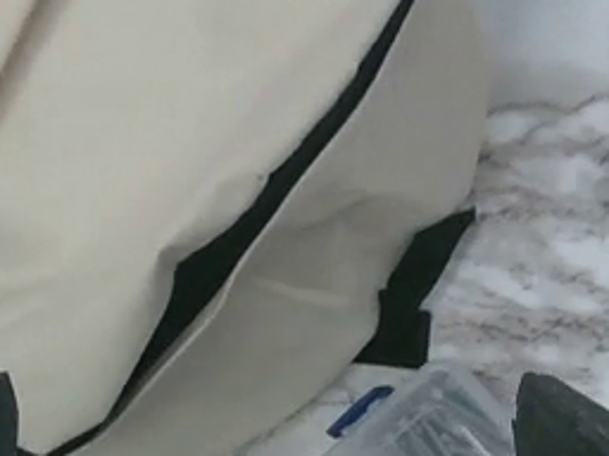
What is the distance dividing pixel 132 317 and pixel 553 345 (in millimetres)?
172

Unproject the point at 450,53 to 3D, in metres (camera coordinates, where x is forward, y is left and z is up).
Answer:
(0.340, -0.053, 0.063)

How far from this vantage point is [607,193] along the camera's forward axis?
0.37m

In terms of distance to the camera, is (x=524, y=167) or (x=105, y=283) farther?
(x=524, y=167)

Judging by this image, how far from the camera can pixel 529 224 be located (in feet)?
1.25

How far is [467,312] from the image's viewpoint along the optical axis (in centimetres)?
38.6

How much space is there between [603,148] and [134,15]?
0.631 ft

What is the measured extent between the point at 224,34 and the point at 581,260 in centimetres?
16.5

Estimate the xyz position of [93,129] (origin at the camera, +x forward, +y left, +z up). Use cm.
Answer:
(37.0, 8.3, 3.9)

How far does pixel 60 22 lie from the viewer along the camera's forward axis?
0.38 m

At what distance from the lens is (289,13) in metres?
0.34

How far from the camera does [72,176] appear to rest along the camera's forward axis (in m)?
0.37

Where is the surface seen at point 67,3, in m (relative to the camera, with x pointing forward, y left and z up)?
(0.375, 0.094, 0.089)

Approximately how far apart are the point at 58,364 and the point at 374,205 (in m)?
0.12

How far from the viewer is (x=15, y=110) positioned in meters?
0.38

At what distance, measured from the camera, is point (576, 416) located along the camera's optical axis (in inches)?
4.65

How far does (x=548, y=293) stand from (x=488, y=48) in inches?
4.15

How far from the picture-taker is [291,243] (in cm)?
32.4

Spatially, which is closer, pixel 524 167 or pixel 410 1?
pixel 410 1

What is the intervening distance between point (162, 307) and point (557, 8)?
209 millimetres
